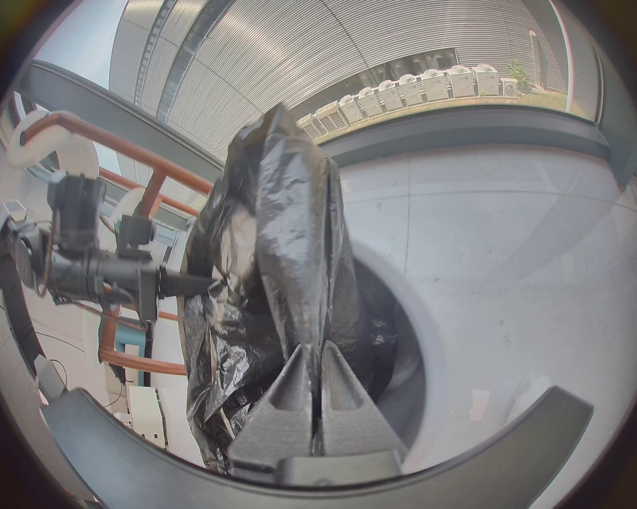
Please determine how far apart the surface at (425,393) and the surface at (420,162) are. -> 486 mm
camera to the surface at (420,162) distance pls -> 352 mm
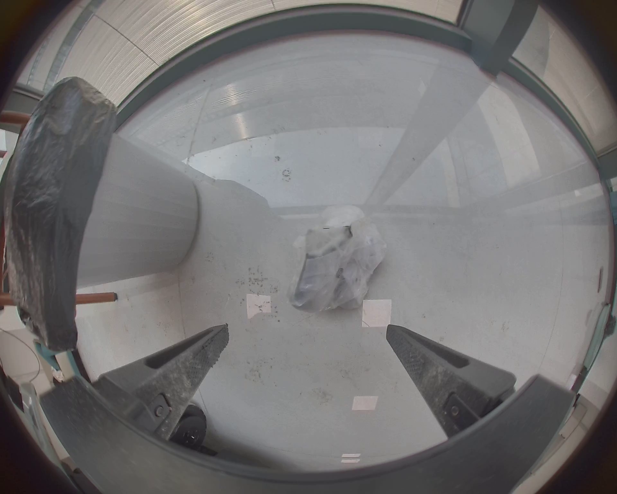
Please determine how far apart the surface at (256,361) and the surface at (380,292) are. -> 197 mm
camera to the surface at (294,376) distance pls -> 198 mm
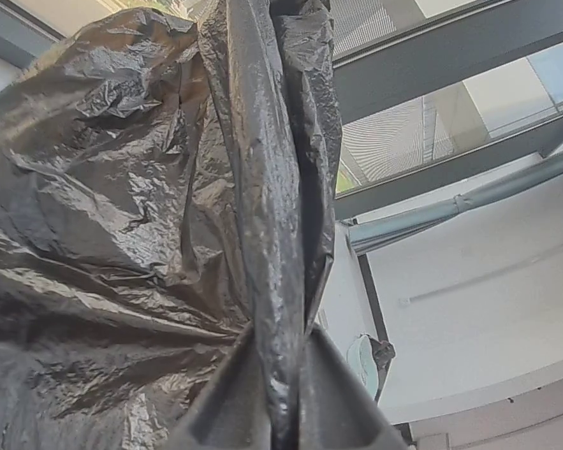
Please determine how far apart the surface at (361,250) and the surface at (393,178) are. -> 1040 mm
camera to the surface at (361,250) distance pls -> 2989 mm
